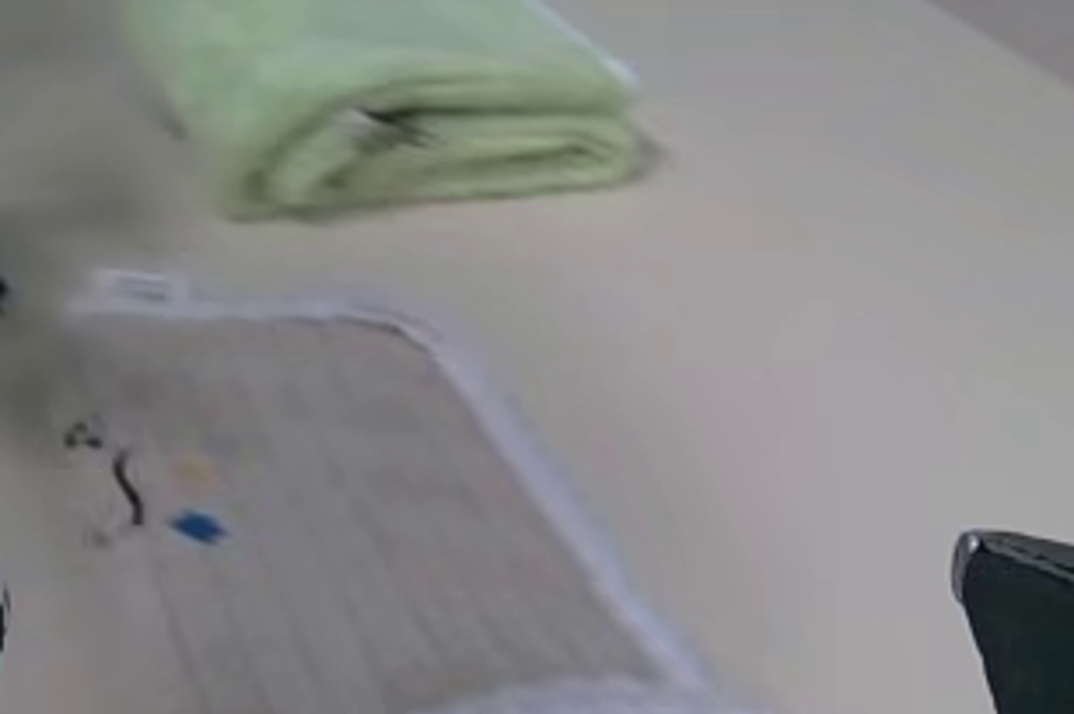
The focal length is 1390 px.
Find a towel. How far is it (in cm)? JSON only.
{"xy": [341, 71], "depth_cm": 41.7}
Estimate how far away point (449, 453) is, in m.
0.336
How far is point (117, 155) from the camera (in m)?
0.465
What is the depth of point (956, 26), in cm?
64.8
